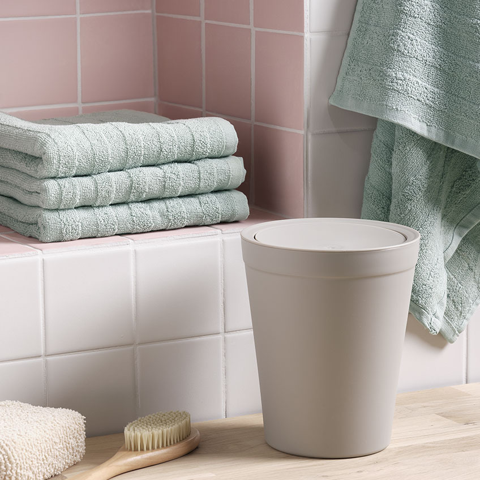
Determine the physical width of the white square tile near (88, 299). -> ~0.1 m
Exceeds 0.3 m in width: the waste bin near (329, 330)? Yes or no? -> No
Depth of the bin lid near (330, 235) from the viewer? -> ~1.5 m
